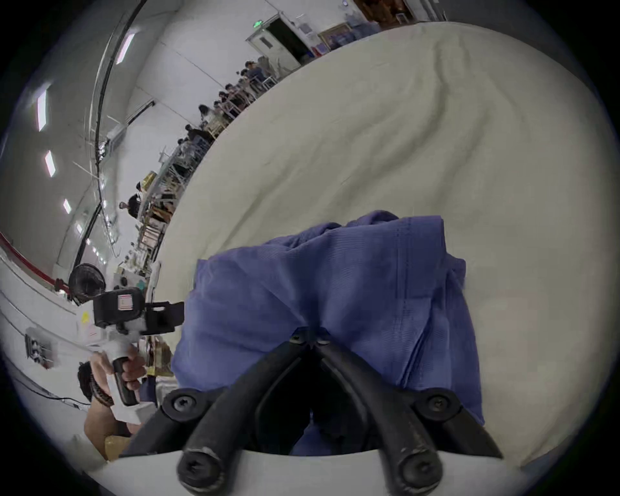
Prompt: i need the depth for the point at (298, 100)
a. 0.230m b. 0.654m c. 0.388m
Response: c.

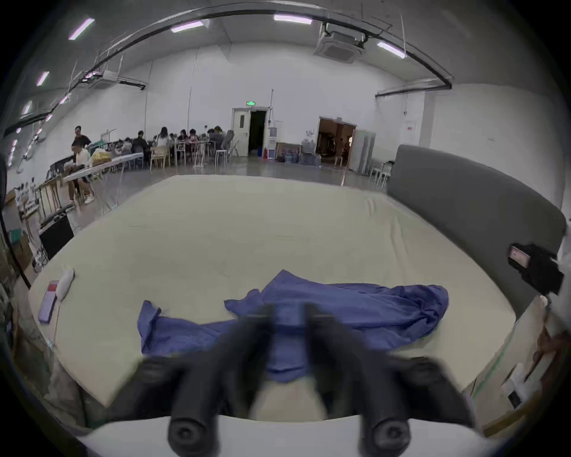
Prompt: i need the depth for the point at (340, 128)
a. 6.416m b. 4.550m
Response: a.

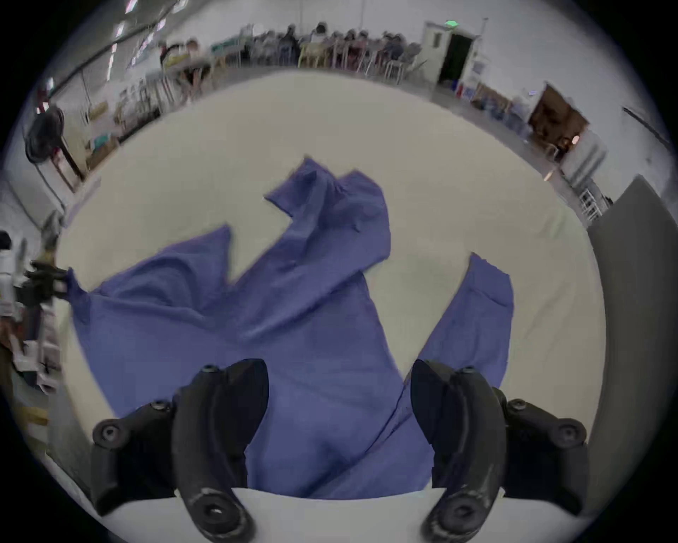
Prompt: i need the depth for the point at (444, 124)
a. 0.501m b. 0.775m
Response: a.

